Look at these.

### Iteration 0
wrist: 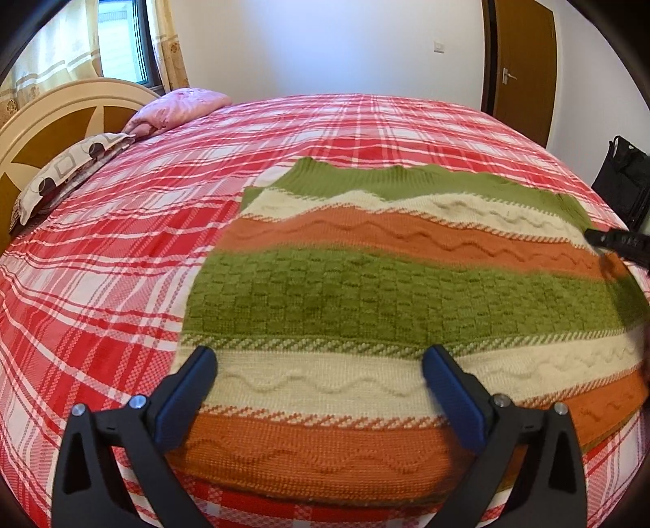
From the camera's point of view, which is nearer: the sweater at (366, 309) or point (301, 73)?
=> The nearer one is the sweater at (366, 309).
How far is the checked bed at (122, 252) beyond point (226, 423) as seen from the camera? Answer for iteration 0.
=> By about 4.6 inches.

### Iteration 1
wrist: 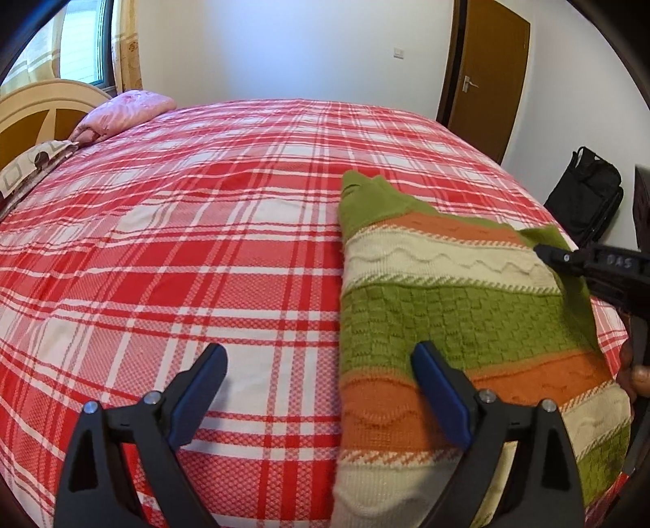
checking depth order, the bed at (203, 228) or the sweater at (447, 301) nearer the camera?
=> The sweater is nearer the lens.
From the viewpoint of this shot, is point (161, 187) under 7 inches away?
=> no
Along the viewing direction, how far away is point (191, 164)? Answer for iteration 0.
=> 14.1 inches or so.
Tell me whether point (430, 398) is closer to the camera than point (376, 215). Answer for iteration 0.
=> yes
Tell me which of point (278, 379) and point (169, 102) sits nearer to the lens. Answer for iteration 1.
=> That's point (278, 379).
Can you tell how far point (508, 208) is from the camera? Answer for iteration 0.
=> It's roughly 5.7 inches from the lens.
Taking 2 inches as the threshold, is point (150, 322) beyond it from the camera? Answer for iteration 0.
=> yes
